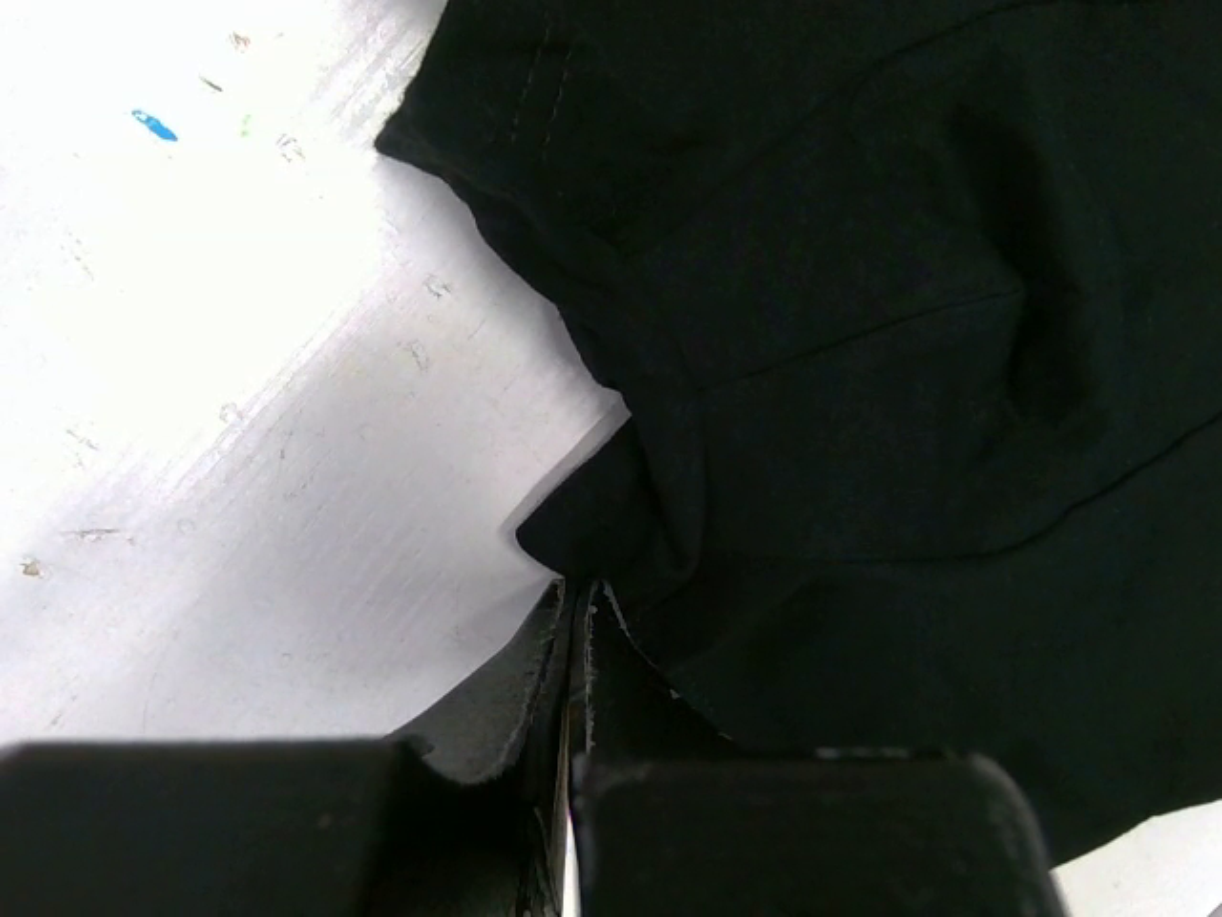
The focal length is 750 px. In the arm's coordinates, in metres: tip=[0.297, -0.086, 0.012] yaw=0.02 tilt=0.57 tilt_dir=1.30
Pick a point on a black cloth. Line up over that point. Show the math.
Black cloth: at (884, 256)
Spot straight below the gripper: (580, 582)
Gap right in the picture ≈ 0.058 m
Gap up in the picture ≈ 0.064 m
Picture right, in the arm's axes = (cos(yaw), sin(yaw)) = (cos(0.02), sin(0.02)) = (1.000, 0.020)
Picture up, in the arm's axes = (-sin(yaw), cos(yaw)) = (-0.020, 1.000)
Move = gap right × picture right + gap up × picture up = 0.058 × (1.000, 0.020) + 0.064 × (-0.020, 1.000) = (0.057, 0.065) m
Target = tip + move = (0.297, -0.086) + (0.057, 0.065) = (0.354, -0.021) m
Distance to move = √(0.057² + 0.065²) = 0.086 m
Lined up already (within 0.02 m)? 0.086 ≥ 0.02, so no
